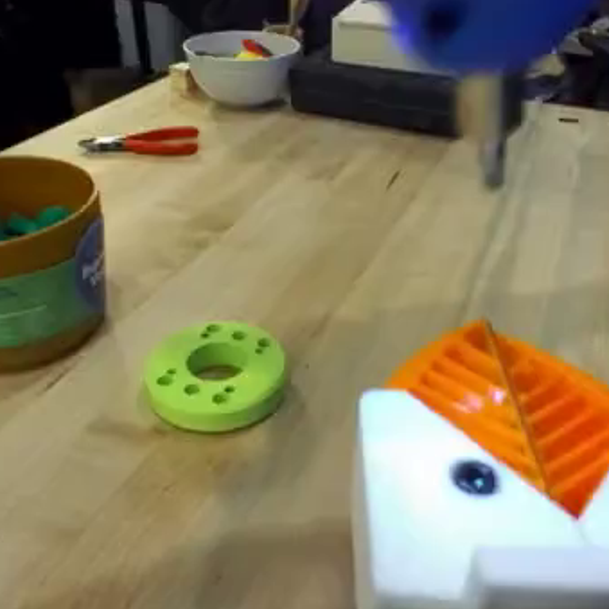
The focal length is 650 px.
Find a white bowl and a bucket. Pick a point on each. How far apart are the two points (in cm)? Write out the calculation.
White bowl: pixel (245, 83), depth ≈ 82.3 cm
Bucket: pixel (0, 299), depth ≈ 38.6 cm
Offset in the image plane ≈ 29.3 cm
Depth offset = 82.3 - 38.6 = 43.7 cm
Distance = √(offset in the image plane² + depth offset²) = √(29.3² + 43.7²) = 52.6 cm
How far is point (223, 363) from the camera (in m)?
0.428
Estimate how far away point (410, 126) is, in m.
0.803
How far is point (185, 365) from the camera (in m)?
0.406
